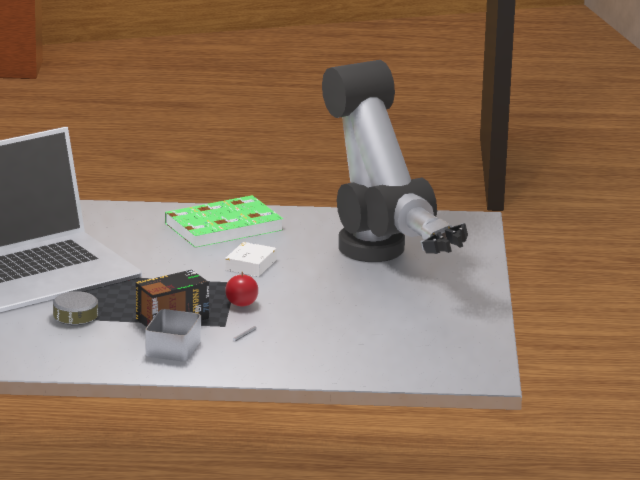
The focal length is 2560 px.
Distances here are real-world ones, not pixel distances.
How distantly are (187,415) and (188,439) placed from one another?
0.119 meters

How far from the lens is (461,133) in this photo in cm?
766.7

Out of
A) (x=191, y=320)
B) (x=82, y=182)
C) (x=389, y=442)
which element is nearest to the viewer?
(x=191, y=320)

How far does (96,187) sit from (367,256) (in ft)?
7.310

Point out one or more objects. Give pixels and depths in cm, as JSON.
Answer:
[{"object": "box", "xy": [172, 295], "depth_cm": 479.4}, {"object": "book", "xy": [223, 221], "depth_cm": 522.7}]

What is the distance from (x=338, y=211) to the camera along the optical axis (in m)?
5.158

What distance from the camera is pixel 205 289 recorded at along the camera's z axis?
15.848 feet

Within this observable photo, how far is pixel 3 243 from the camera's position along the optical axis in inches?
200.74

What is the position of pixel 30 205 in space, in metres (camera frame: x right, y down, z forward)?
(-0.579, -0.069, 5.127)

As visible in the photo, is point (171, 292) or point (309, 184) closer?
point (171, 292)

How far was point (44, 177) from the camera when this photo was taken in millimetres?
5140

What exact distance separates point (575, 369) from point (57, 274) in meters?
1.683

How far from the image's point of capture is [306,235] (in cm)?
523.7

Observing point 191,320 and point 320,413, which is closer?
point 191,320

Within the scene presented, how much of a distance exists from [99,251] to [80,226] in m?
0.109

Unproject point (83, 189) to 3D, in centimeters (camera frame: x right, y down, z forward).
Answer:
(-66.4, -14.2, 719.7)

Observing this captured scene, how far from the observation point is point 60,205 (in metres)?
5.164

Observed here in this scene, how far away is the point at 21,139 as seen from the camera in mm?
5108
